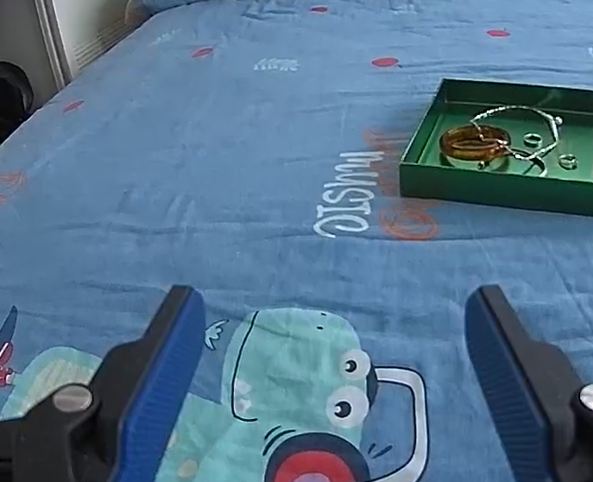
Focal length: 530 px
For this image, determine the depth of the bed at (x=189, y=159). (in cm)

Estimated at 62.4 centimeters.

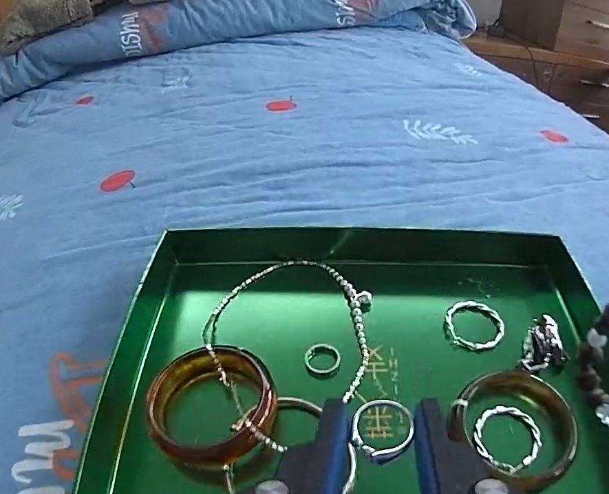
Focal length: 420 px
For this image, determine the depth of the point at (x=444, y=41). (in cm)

Estimated at 100.0 centimeters.

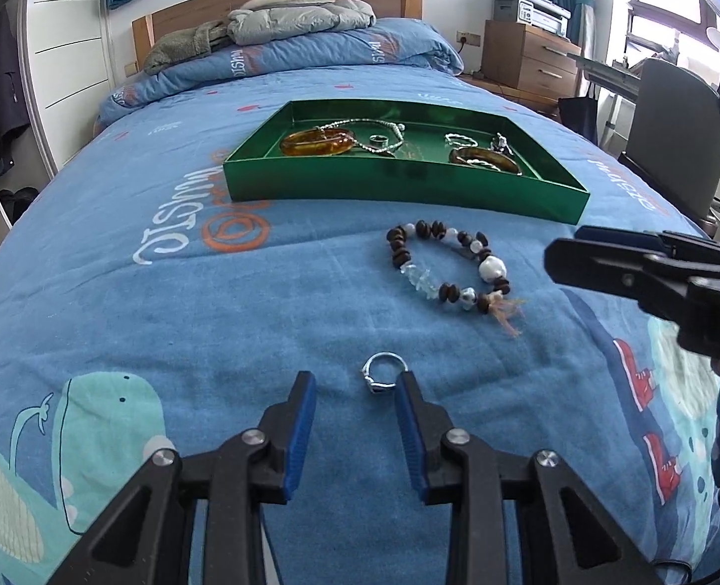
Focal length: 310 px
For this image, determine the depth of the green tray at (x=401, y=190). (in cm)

Estimated at 21.4 centimeters.

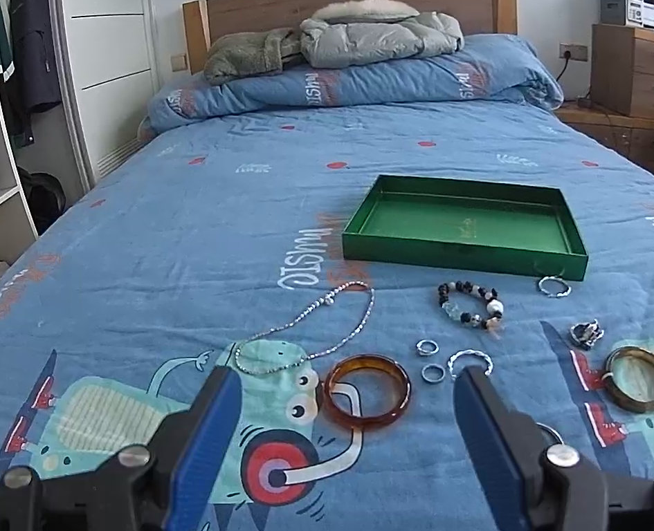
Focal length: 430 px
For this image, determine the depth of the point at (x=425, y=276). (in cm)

Estimated at 48.1 centimeters.

